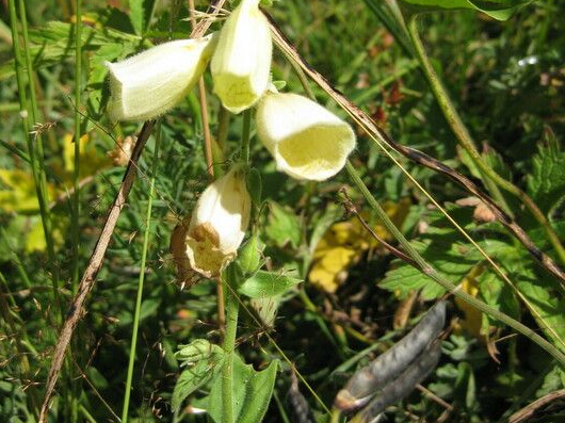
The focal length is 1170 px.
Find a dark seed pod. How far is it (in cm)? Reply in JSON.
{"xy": [391, 360], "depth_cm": 33.0}
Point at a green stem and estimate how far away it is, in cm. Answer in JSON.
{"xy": [17, 45], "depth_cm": 35.4}
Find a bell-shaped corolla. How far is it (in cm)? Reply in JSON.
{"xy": [243, 52], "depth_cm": 28.9}
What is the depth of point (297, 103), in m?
0.299
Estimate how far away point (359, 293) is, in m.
0.418
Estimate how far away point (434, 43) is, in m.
0.503
